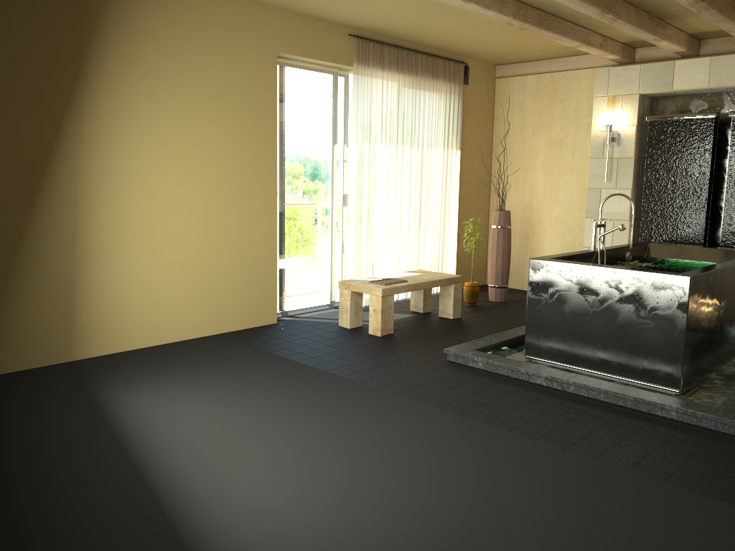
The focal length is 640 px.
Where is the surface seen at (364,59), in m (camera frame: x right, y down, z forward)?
(-0.02, -1.95, 6.01)

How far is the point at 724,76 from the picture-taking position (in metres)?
5.65

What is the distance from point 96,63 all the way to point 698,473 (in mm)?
4259

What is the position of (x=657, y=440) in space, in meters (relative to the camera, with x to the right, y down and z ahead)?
(1.47, 0.88, 3.22)

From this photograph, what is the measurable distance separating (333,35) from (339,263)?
2151 millimetres

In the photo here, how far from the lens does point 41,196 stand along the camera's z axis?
13.5 feet

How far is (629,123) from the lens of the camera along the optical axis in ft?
20.5

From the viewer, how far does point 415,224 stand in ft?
22.2

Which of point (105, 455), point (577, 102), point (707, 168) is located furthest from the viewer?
point (577, 102)

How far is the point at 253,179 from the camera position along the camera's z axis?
528 cm

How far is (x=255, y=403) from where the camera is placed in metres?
3.63

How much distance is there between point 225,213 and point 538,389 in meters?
2.77

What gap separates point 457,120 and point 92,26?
4065 mm

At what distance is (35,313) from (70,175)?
0.94 meters

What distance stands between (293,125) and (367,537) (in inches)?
164

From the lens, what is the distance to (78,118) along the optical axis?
4225 mm

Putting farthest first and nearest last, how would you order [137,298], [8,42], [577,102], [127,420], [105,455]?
1. [577,102]
2. [137,298]
3. [8,42]
4. [127,420]
5. [105,455]

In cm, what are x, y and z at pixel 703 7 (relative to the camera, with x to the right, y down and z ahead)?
(234, -180, 443)

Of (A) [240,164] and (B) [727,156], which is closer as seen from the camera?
(A) [240,164]

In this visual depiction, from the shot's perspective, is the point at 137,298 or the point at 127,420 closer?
the point at 127,420

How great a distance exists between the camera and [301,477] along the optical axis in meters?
2.74

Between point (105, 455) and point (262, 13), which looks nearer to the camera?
point (105, 455)

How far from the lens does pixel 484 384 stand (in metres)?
4.04
